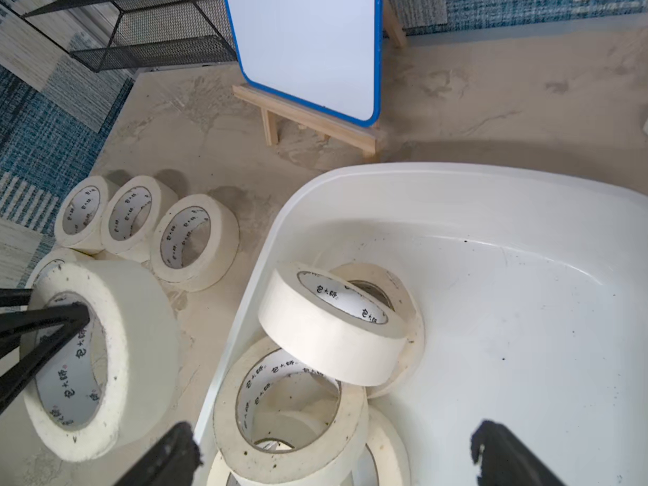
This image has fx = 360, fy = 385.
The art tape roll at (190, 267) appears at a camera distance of 17.5 in.
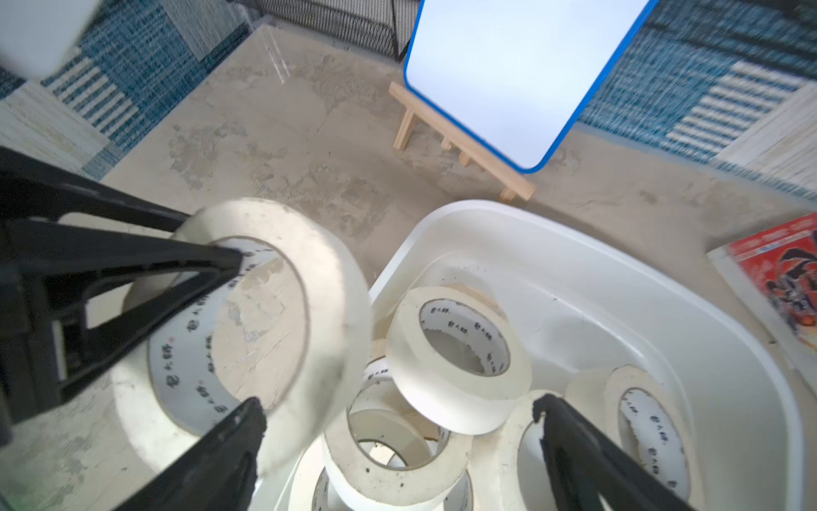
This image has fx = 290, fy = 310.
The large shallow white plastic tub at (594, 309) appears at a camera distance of 12.9 in.
